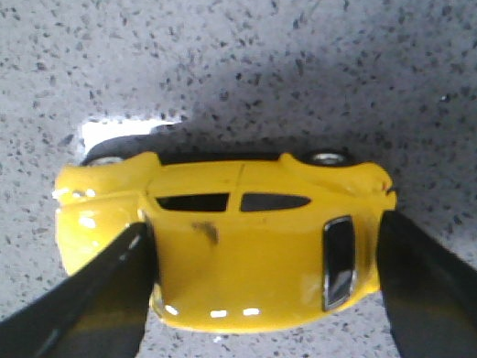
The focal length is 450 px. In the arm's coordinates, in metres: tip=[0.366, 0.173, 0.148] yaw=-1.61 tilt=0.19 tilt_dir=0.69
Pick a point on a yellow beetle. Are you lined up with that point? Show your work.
Yellow beetle: pixel (266, 238)
Going straight down, the gripper lands at: (272, 251)
Gap right in the image ≈ 0.000 m
Gap up in the image ≈ 0.007 m
Image right, in the arm's axes = (cos(yaw), sin(yaw)) = (cos(-1.61), sin(-1.61)) = (-0.039, -0.999)
Image up, in the arm's axes = (-sin(yaw), cos(yaw)) = (0.999, -0.039)
Move = gap right × image right + gap up × image up = 0.000 × (-0.039, -0.999) + 0.007 × (0.999, -0.039) = (0.007, 0.000) m
Goal = tip + move = (0.366, 0.173) + (0.007, 0.000) = (0.373, 0.173) m
Length of the move = √(0.007² + 0.000²) = 0.007 m
Lined up (within 0.02 m)? 0.007 < 0.02, so yes
